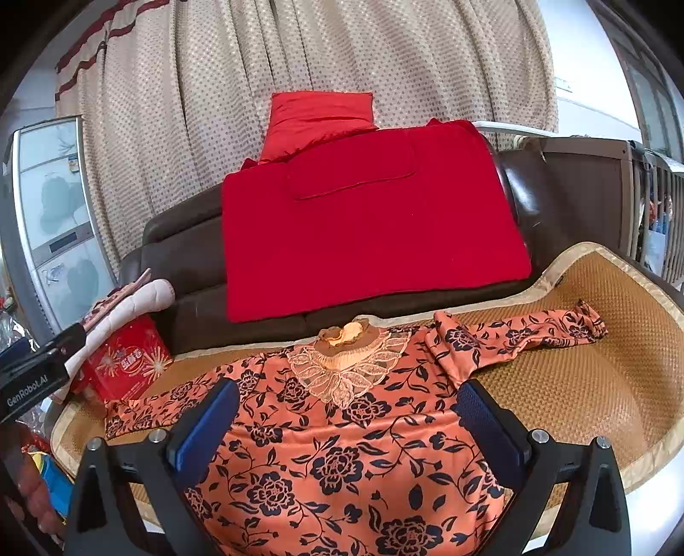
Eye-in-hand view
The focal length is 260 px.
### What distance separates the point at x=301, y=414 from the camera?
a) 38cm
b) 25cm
a

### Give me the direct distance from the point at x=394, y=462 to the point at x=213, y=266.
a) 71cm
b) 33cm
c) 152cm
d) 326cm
a

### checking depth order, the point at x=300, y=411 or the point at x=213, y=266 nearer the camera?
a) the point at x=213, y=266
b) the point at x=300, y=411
b

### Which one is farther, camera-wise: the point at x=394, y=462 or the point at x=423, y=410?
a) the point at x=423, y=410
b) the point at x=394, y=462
a

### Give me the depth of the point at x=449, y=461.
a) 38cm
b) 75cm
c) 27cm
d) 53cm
c

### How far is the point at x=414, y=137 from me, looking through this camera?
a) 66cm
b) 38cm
a

